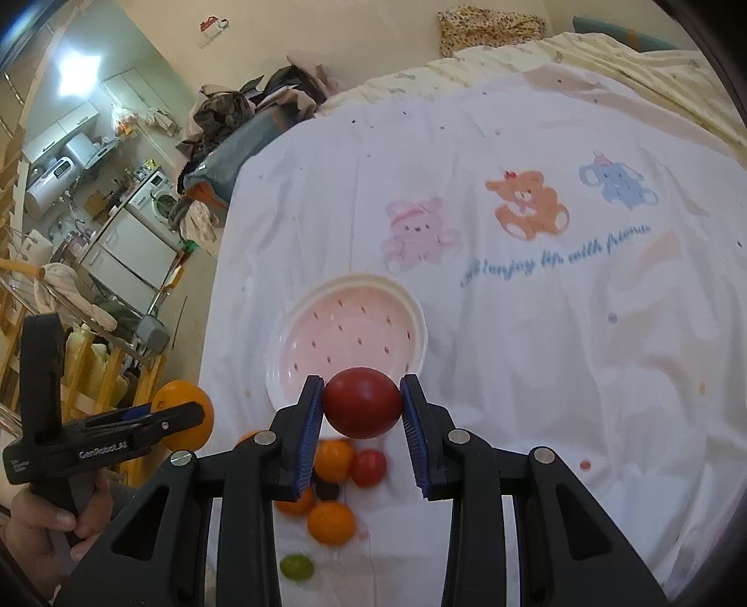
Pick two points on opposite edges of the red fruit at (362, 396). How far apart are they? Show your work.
Real size ≈ 2.9 cm
Endpoints: (362, 367), (362, 439)
Apparent size = 439 - 367 = 72 px
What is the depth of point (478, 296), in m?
0.279
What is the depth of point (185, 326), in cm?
157.4
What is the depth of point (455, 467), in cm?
6.7
